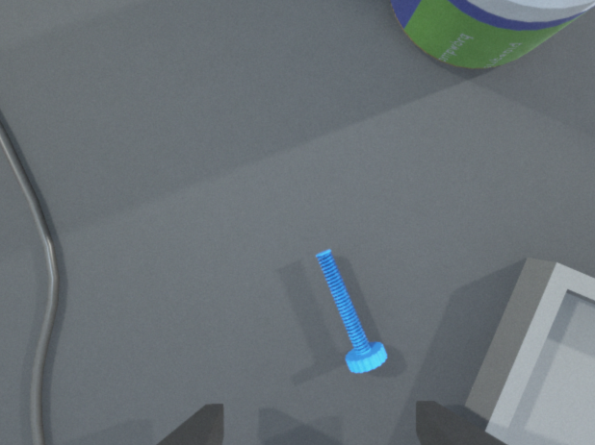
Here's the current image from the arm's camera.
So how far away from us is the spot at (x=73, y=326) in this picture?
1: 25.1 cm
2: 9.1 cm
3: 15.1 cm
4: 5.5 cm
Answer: 3
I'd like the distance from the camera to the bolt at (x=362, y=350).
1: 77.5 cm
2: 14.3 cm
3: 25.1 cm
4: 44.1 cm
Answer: 2
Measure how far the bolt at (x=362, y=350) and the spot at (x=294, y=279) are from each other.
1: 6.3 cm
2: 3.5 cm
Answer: 2
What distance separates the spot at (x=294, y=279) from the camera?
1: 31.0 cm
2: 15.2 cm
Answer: 2
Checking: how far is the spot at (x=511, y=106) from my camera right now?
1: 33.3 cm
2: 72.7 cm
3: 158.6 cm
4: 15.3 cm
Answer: 4
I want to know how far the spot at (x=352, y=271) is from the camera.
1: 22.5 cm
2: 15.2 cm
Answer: 2
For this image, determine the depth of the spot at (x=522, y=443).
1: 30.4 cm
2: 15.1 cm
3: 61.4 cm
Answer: 2
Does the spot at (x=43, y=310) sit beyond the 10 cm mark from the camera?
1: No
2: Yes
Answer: 2
